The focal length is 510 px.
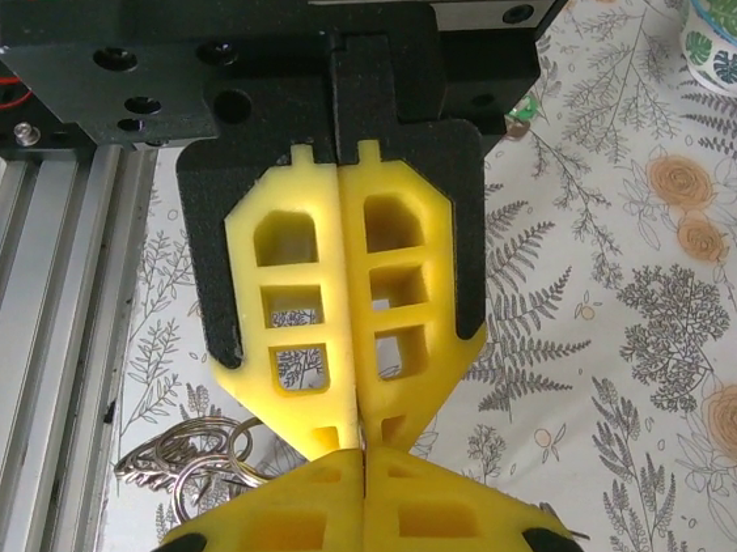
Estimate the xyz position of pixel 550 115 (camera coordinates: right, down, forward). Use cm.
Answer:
(11.9, -10.5, 33.6)

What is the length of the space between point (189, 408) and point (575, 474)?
185 millimetres

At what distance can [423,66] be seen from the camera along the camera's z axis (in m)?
0.088

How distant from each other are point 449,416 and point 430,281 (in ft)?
0.560

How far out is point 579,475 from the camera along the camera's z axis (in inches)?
9.43

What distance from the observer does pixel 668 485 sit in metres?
0.240

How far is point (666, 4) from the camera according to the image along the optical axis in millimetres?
393

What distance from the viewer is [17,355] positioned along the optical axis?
248 millimetres

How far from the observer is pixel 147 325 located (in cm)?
25.8

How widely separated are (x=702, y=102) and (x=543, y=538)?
0.385 m

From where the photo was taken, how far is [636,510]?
0.234 meters

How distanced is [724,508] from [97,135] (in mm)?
292

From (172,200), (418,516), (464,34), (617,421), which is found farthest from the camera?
(172,200)

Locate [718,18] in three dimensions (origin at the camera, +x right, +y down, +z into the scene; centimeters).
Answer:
(24.9, -18.3, 36.7)

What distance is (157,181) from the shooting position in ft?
0.971

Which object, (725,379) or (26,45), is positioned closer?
(26,45)

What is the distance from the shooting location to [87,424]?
0.783ft

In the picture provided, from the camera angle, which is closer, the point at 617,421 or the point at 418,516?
the point at 418,516

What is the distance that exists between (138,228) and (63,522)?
0.499 ft

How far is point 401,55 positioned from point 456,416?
19.6 cm

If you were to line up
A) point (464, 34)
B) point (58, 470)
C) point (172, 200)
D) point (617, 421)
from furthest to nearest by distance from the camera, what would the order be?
point (172, 200)
point (617, 421)
point (58, 470)
point (464, 34)

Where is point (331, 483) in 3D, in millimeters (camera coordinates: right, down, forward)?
(-5, 31, 76)

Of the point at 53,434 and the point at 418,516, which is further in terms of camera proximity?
the point at 53,434
